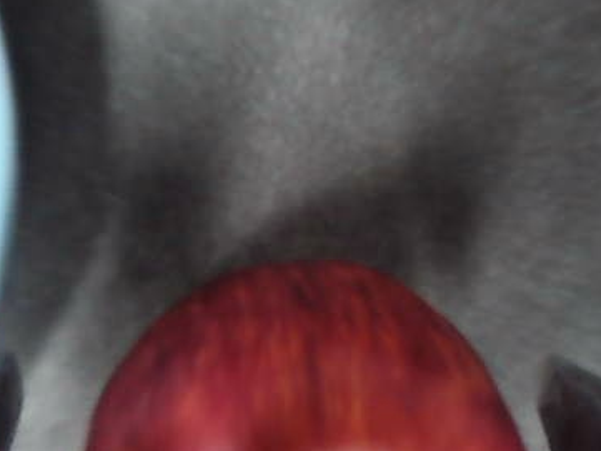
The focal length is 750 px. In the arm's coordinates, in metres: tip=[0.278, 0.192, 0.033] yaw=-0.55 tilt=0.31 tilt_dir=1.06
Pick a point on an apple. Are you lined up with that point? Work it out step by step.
Apple: at (313, 450)
Going straight down, the gripper lands at: (284, 375)
Error right in the image ≈ 0.004 m
Error up in the image ≈ 0.003 m
Image right, in the arm's axes = (cos(yaw), sin(yaw)) = (cos(-0.55), sin(-0.55)) = (0.853, -0.523)
Image up, in the arm's axes = (-sin(yaw), cos(yaw)) = (0.523, 0.853)
Move = error right × image right + error up × image up = 0.004 × (0.853, -0.523) + 0.003 × (0.523, 0.853) = (0.005, 0.000) m
Goal = tip + move = (0.278, 0.192) + (0.005, 0.000) = (0.283, 0.192) m
Distance to move = √(0.005² + 0.000²) = 0.005 m
Lined up (within 0.02 m)? 0.005 < 0.02, so yes
